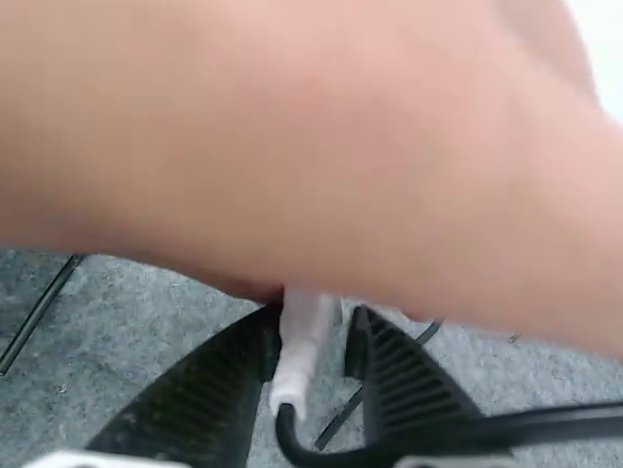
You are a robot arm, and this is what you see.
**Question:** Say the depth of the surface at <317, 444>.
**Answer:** 25.0 cm.

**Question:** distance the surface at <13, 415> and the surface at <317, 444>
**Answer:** 14.1 cm.

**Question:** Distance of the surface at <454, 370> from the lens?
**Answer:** 30.3 cm.

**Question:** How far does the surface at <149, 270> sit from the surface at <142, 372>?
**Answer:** 5.4 cm.

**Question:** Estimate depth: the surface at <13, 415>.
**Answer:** 21.4 cm.

